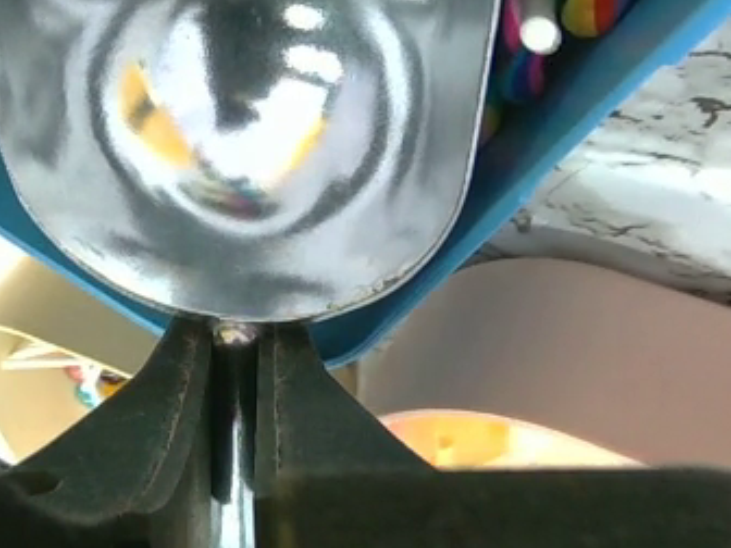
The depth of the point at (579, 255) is 16.9 cm.
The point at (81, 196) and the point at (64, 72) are 1.7 cm apart.
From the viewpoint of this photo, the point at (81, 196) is 10.4 cm away.
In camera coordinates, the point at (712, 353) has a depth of 14.9 cm.
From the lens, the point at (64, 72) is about 9.4 cm away.
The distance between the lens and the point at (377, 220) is 10.4 cm.
